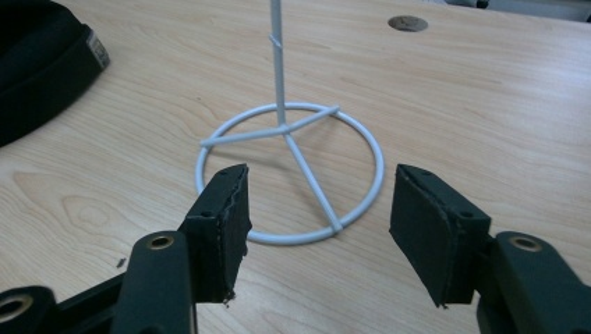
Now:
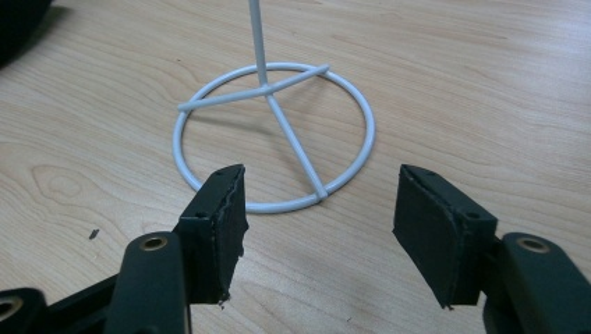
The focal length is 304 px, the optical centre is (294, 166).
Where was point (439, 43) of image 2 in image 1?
[440, 86]
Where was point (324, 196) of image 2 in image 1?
[339, 229]
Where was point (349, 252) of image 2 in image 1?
[364, 283]
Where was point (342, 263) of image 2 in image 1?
[357, 294]
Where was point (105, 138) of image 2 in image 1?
[131, 171]
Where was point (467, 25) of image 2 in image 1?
[465, 70]
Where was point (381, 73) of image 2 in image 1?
[387, 113]
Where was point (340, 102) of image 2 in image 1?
[351, 140]
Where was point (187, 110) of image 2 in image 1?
[208, 146]
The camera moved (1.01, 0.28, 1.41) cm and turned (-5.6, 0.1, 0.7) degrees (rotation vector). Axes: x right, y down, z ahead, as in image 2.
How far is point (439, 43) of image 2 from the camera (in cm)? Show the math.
Same point in image 1: (440, 86)
Lens distortion: small
With the camera's turn undone = (440, 86) rotated by (5.6, -0.1, -0.7) degrees = (443, 52)
Disparity in y = 52 - 43 = 9 px, too small to triangulate
Depth by eye: about 26.1 cm
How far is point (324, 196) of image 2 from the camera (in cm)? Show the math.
Same point in image 1: (339, 229)
Lens distortion: small
With the camera's turn undone = (339, 229) rotated by (5.6, -0.1, -0.7) degrees = (338, 198)
Disparity in x = 338 - 324 = 14 px
Pixels from centre = 338 - 294 = 44 px
Depth = (focal length * move right - pixels from centre * move ahead) / disparity = (304 * 1.01 - 44 * 1.41) / 14 = (307.04 - 62.04) / 14 = 245 / 14 = 17.5 cm
